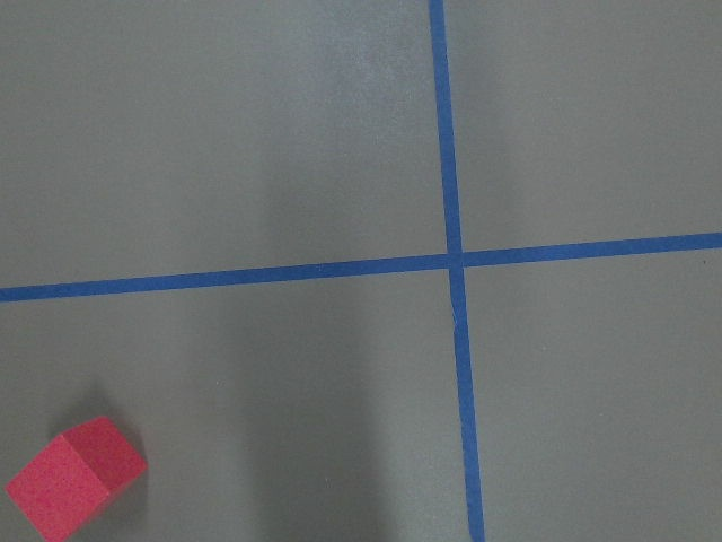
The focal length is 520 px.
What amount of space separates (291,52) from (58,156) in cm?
18.6

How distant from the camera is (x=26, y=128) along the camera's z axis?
382 millimetres

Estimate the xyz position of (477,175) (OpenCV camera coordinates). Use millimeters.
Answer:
(79, -64, 354)

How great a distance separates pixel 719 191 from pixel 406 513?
0.297 meters

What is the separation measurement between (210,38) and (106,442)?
28.9 centimetres

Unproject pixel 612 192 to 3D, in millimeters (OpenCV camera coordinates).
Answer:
(167, -51, 347)

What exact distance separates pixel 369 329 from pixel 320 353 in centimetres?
3.8

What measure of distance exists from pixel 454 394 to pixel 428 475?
0.057 metres

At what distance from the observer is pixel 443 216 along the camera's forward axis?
0.355 meters

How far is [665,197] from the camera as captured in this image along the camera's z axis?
344mm

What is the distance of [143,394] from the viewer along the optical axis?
36.6cm

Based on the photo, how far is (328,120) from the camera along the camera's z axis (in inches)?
14.33

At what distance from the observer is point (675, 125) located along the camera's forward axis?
345 millimetres

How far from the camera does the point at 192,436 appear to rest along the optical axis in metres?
0.362

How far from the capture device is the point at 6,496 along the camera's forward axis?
0.370 metres

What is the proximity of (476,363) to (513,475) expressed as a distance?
0.078 metres

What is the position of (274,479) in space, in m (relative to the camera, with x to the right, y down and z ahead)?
(-0.059, 0.144, 0.356)

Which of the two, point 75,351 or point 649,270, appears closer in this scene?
point 649,270

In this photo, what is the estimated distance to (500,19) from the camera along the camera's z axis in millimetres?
358
